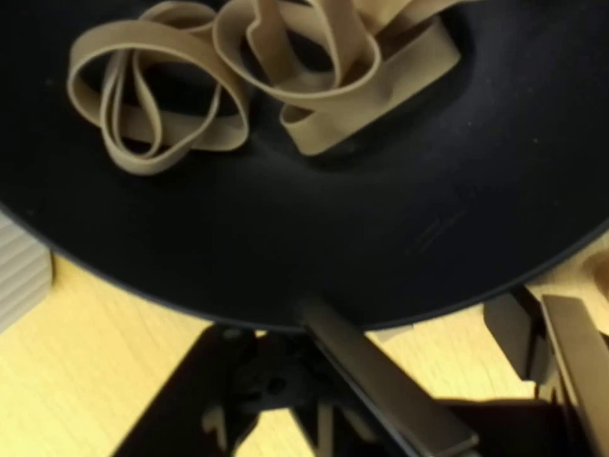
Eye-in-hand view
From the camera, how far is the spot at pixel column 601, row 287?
Close to 15.3 centimetres.
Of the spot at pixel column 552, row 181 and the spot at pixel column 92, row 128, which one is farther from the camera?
I'd go with the spot at pixel column 92, row 128.
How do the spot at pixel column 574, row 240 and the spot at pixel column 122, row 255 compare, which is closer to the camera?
It's the spot at pixel column 574, row 240.
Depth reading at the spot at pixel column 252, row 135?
It's about 15.6 centimetres away.
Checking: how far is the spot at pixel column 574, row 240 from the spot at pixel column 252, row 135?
Roughly 10.1 centimetres.
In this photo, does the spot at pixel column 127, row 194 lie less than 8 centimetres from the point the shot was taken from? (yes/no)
No
